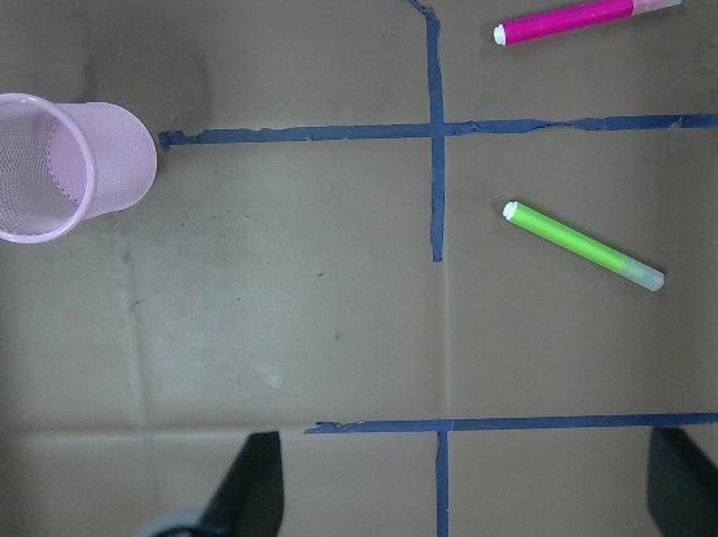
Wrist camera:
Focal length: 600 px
### vertical offset, wrist-cam image, gripper line to the pink cup
In centimeters, please. Digits only. Positive means down.
-7.5

### vertical offset, wrist-cam image, gripper line to the pink pen
In centimeters, please. Digits only. Count down as positive.
-18.9

### So how far away from us is the pink cup in this picture in centimeters? Digits only.
36.0

